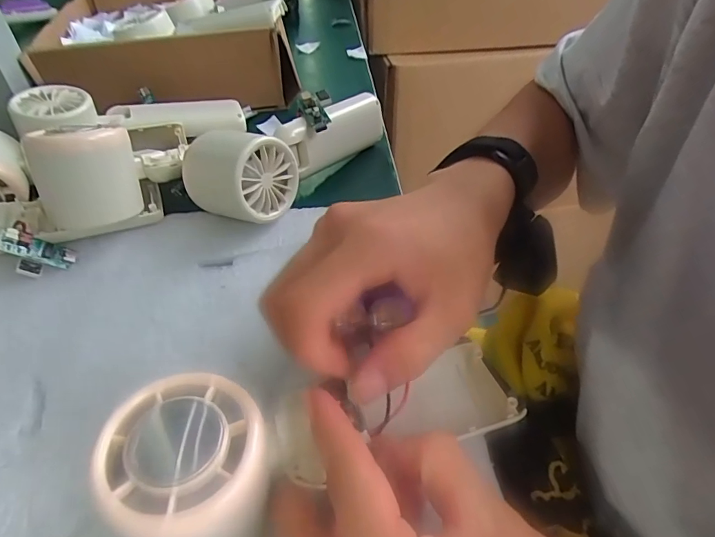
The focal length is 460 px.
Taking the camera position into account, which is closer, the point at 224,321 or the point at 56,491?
the point at 56,491

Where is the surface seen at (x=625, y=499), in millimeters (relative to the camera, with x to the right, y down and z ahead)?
(146, 125, 251)

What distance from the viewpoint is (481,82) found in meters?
0.77

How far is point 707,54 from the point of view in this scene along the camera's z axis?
0.22 metres

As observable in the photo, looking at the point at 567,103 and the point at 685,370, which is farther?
the point at 567,103

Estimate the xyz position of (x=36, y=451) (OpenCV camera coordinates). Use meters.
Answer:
(-0.143, 0.081, 0.206)

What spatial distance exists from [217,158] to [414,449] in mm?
217

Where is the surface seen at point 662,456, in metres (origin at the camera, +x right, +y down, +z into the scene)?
(0.162, 0.100, 0.245)

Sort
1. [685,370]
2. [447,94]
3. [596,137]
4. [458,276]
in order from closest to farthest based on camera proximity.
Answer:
[458,276] → [685,370] → [596,137] → [447,94]

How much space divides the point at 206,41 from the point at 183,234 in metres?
0.18

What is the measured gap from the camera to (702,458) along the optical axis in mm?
232

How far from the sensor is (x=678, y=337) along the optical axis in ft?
0.79

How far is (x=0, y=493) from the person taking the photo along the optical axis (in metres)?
0.19

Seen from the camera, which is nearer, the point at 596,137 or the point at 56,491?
the point at 56,491

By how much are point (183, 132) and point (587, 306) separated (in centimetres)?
31.3

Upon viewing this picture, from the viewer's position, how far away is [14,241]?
26.6 centimetres

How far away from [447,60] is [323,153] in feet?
1.57

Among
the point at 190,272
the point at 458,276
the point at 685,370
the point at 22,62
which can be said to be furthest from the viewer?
the point at 22,62

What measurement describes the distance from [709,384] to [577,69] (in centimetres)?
21.7

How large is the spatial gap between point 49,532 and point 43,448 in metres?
0.04

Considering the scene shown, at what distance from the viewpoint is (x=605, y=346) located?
0.904 ft

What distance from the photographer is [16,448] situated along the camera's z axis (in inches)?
8.11

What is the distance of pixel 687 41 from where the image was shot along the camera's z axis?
0.718ft
